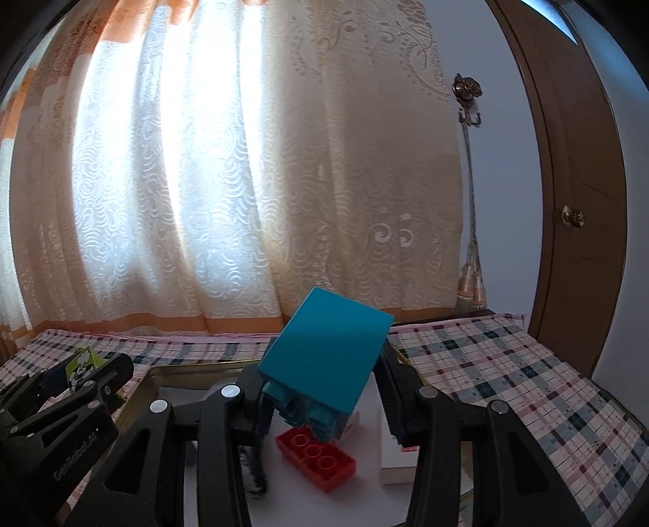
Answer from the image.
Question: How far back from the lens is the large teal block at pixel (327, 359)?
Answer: approximately 7.3 centimeters

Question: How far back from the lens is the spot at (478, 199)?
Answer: approximately 41.6 centimeters

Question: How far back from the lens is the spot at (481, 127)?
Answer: approximately 37.6 centimeters

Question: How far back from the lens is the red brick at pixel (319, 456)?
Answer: approximately 15.5 centimeters

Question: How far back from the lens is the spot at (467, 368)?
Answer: approximately 27.4 centimeters

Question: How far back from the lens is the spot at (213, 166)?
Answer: approximately 30.8 centimeters

